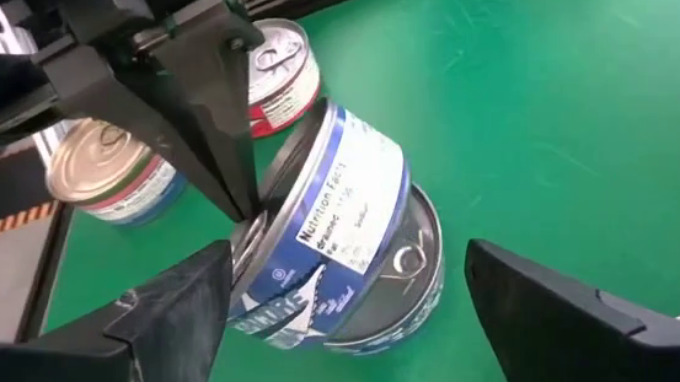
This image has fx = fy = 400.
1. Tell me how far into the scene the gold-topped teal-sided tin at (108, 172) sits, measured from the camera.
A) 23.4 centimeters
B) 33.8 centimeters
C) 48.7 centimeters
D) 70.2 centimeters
A
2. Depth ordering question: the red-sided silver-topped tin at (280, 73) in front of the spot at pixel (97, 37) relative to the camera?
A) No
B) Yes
A
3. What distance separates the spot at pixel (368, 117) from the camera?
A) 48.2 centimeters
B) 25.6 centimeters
B
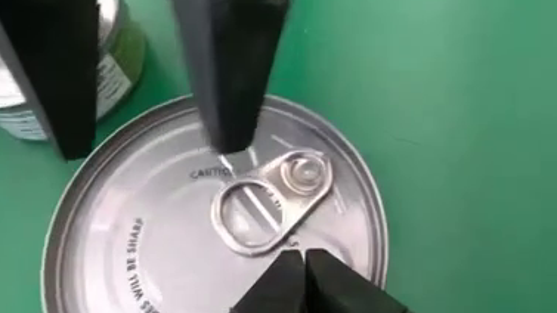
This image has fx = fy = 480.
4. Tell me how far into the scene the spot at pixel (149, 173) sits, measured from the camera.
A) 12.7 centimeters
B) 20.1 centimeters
A
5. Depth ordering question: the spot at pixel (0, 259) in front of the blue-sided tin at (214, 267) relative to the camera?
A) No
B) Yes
A
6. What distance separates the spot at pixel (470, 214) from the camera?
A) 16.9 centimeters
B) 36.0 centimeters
A
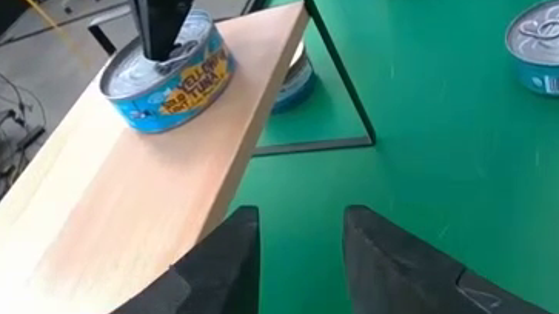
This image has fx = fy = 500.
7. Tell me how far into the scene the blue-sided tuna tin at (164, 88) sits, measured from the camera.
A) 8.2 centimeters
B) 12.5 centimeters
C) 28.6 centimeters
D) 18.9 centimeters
C
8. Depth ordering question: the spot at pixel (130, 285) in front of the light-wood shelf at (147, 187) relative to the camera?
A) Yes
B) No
A
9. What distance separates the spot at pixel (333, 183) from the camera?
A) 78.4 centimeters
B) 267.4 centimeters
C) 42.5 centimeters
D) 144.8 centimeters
C
